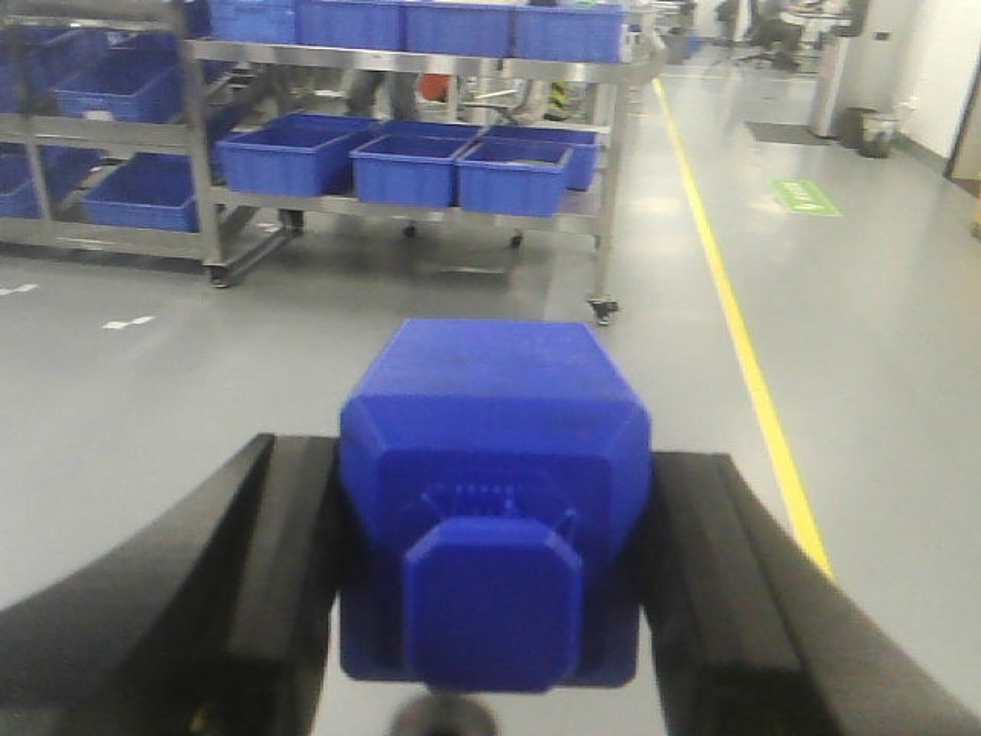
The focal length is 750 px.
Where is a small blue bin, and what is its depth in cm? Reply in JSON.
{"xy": [400, 169], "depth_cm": 240.7}
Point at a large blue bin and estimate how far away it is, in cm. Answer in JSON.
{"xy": [495, 437], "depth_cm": 9.3}
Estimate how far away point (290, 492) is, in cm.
9.7
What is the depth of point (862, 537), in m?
1.678
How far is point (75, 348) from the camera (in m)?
2.277
